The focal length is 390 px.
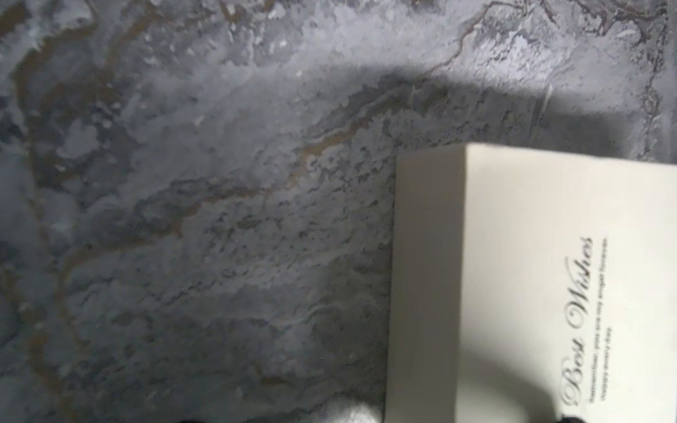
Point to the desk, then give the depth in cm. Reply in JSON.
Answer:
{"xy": [133, 197], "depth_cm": 8.6}

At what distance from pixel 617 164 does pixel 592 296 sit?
0.097 ft

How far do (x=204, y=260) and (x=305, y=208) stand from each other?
0.03 metres

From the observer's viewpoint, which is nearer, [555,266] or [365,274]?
[555,266]

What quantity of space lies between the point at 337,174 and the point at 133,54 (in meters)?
0.05

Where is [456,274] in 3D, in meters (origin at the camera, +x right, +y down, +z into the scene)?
(0.024, 0.012, 0.076)

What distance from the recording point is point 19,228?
0.267ft

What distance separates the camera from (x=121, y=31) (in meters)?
0.08

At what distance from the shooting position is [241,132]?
9.1cm

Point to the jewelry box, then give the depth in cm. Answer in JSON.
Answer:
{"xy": [540, 286], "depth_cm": 7.9}

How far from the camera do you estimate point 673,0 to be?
12.6 centimetres

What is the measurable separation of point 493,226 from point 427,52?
5.0 centimetres

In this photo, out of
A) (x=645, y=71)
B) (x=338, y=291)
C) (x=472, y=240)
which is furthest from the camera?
(x=645, y=71)

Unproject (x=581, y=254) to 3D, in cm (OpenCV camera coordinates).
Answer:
(5.6, 0.9, 8.2)

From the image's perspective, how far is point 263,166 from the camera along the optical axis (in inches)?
3.64

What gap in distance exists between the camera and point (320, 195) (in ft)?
0.32

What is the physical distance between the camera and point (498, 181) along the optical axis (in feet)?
0.25

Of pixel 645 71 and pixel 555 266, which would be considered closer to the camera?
pixel 555 266

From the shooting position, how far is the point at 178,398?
0.295 ft
